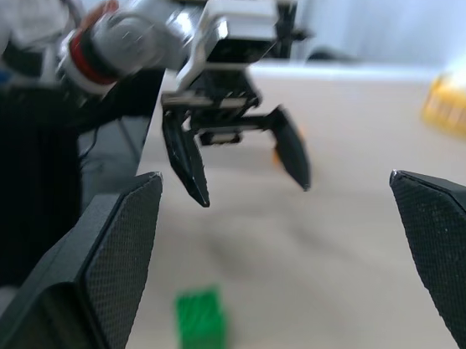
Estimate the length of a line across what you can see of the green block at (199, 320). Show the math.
Physical size ≈ 2.8 cm
Endpoints: (177, 322), (223, 318)
Apparent size = √((223 − 177)² + (322 − 318)²) = 46 px
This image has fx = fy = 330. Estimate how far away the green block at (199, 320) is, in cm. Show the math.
Distance from the camera = focal length × physical size ÷ apparent size = 330 × 2.8 ÷ 46 = 20.1 cm
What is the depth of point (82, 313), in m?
0.058
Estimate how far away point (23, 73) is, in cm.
36.2
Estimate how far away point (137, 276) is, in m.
0.079
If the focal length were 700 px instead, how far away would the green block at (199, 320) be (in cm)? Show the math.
Distance from the camera = focal length × physical size ÷ apparent size = 700 × 2.8 ÷ 46 = 42.6 cm
